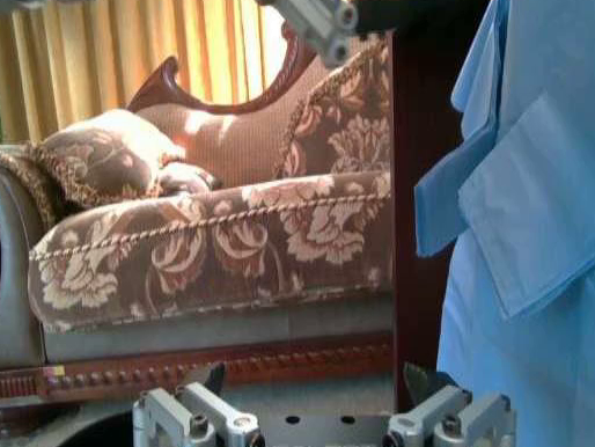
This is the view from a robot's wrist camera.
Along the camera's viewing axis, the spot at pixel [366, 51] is 1.55 m out.
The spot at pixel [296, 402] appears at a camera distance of 1.03 m.
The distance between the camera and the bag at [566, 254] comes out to 0.18 m.
